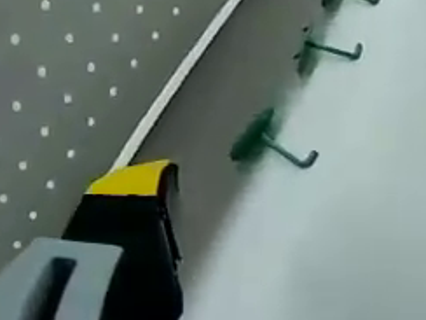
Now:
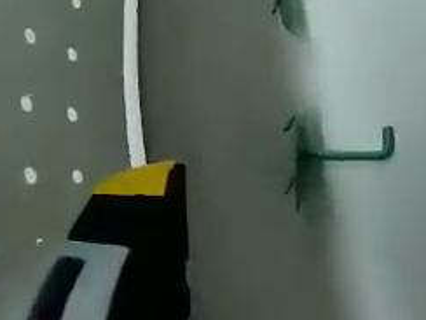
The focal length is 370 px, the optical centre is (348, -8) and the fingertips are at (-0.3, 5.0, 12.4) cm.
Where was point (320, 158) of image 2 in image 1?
[266, 143]
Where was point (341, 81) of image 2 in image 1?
[308, 112]
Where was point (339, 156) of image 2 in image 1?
[277, 149]
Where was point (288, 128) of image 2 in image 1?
[261, 117]
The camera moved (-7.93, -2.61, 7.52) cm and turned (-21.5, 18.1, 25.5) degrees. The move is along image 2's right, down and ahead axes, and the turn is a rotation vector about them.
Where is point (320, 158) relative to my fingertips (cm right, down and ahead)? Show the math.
Same point in image 1: (266, 143)
Lens distortion: significant, but it mostly cancels in the depth
Corrected for the turn = (266, 143) rotated by (21.5, -18.1, -25.5) degrees = (194, 53)
Parallax in x = 194 - 320 = -126 px
Pixels from centre = 194 - 348 = -154 px
Depth = (focal length * move right - pixels from centre * move ahead) / parallax = (370 * (-7.93) - (-154) * 7.52) / (-126) = (-2934.1 - (-1158.08)) / (-126) = -1776.02 / (-126) = 14.1 cm
Right of the camera: about -1.2 cm
Down from the camera: about 6.8 cm
From the fingertips = (right, down, depth) - fingertips = (-1.2, 6.8, 14.1) - (-0.3, 5.0, 12.4) = (-0.9, 1.8, 1.7) cm
Between the fingers? no
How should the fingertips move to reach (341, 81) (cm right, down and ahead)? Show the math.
Same point in image 1: (308, 112)
Lens distortion: small
Corrected for the turn = (308, 112) rotated by (21.5, -18.1, -25.5) degrees = (218, 7)
Parallax in x = 218 - 341 = -123 px
Pixels from centre = 218 - 348 = -130 px
Depth = (focal length * move right - pixels from centre * move ahead) / parallax = (370 * (-7.93) - (-130) * 7.52) / (-123) = (-2934.1 - (-977.6)) / (-123) = -1956.5 / (-123) = 15.9 cm
Right of the camera = (x - centre x) * depth / focal length = (341 - 348) * 15.9 / 370 = -0.3 cm
Down from the camera = (y - centre y) * depth / focal length = (81 - (-8)) * 15.9 / 370 = 3.8 cm
From the fingertips = (right, down, depth) - fingertips = (-0.3, 3.8, 15.9) - (-0.3, 5.0, 12.4) = (0.0, -1.2, 3.5) cm
Between the fingers? no
